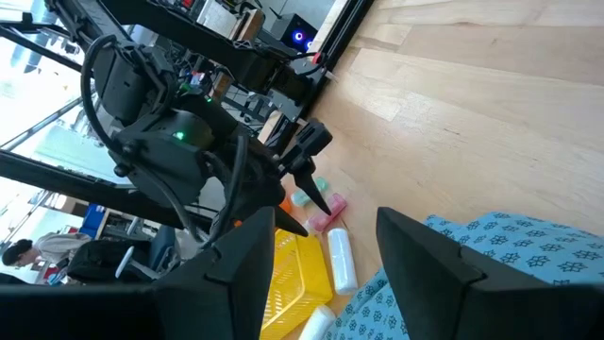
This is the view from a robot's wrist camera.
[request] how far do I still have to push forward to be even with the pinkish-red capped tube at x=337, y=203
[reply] 288mm
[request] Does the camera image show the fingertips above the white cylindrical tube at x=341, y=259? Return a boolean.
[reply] true
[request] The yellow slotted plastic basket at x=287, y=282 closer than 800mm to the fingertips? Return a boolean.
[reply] true
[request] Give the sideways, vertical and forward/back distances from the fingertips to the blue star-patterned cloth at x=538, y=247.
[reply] 115mm right / 40mm down / 40mm forward
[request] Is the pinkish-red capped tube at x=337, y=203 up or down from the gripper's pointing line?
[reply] down
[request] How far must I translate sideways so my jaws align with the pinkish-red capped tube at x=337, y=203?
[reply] 40mm right
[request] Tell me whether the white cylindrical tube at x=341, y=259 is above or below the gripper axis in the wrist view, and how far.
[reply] 174mm down
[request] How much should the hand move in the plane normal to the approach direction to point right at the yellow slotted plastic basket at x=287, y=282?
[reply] 31mm left / 264mm down
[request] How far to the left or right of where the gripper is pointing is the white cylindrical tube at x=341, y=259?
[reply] 37mm right
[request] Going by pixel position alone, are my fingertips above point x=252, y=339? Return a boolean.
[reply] true
